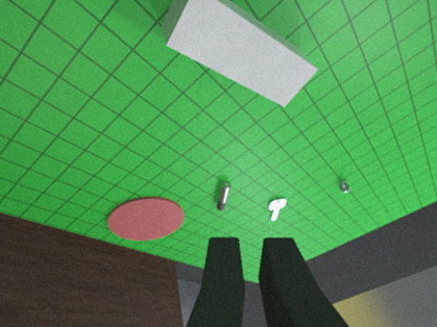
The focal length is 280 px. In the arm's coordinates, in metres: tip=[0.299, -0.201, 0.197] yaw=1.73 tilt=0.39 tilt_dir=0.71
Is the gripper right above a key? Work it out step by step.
Key: pixel (276, 206)
Going straight down, the gripper lands at: (180, 44)
Gap right in the image ≈ 0.110 m
Gap up in the image ≈ -0.219 m
Image right, in the arm's axes = (cos(yaw), sin(yaw)) = (cos(1.73), sin(1.73)) = (-0.159, 0.987)
Image up, in the arm's axes = (-sin(yaw), cos(yaw)) = (-0.987, -0.159)
Move = gap right × image right + gap up × image up = 0.110 × (-0.159, 0.987) + (-0.219) × (-0.987, -0.159) = (0.199, 0.143) m
Target = tip + move = (0.299, -0.201) + (0.199, 0.143) = (0.498, -0.058) m
Length of the move = √(0.199² + 0.143²) = 0.245 m
Lined up (within 0.02 m)? 0.245 ≥ 0.02, so no
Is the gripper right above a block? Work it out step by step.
Block: pixel (234, 42)
Going straight down, the gripper lands at: (180, 44)
Gap right in the image ≈ 0.028 m
Gap up in the image ≈ 0.011 m
Image right, in the arm's axes = (cos(yaw), sin(yaw)) = (cos(1.73), sin(1.73)) = (-0.159, 0.987)
Image up, in the arm's axes = (-sin(yaw), cos(yaw)) = (-0.987, -0.159)
Move = gap right × image right + gap up × image up = 0.028 × (-0.159, 0.987) + 0.011 × (-0.987, -0.159) = (-0.015, 0.026) m
Target = tip + move = (0.299, -0.201) + (-0.015, 0.026) = (0.284, -0.175) m
Length of the move = √((-0.015)² + 0.026²) = 0.030 m
Lined up (within 0.02 m)? 0.030 ≥ 0.02, so no
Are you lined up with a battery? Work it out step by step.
Battery: pixel (223, 195)
Going straight down, the gripper lands at: (180, 44)
Gap right in the image ≈ 0.034 m
Gap up in the image ≈ -0.165 m
Image right, in the arm's axes = (cos(yaw), sin(yaw)) = (cos(1.73), sin(1.73)) = (-0.159, 0.987)
Image up, in the arm's axes = (-sin(yaw), cos(yaw)) = (-0.987, -0.159)
Move = gap right × image right + gap up × image up = 0.034 × (-0.159, 0.987) + (-0.165) × (-0.987, -0.159) = (0.157, 0.060) m
Target = tip + move = (0.299, -0.201) + (0.157, 0.060) = (0.456, -0.141) m
Length of the move = √(0.157² + 0.060²) = 0.168 m
Lined up (within 0.02 m)? 0.168 ≥ 0.02, so no
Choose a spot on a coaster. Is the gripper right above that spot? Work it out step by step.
Coaster: pixel (145, 218)
Going straight down, the gripper lands at: (180, 44)
Gap right in the image ≈ -0.057 m
Gap up in the image ≈ -0.193 m
Image right, in the arm's axes = (cos(yaw), sin(yaw)) = (cos(1.73), sin(1.73)) = (-0.159, 0.987)
Image up, in the arm's axes = (-sin(yaw), cos(yaw)) = (-0.987, -0.159)
Move = gap right × image right + gap up × image up = -0.057 × (-0.159, 0.987) + (-0.193) × (-0.987, -0.159) = (0.200, -0.026) m
Target = tip + move = (0.299, -0.201) + (0.200, -0.026) = (0.499, -0.227) m
Length of the move = √(0.200² + (-0.026)²) = 0.202 m
Lined up (within 0.02 m)? 0.202 ≥ 0.02, so no
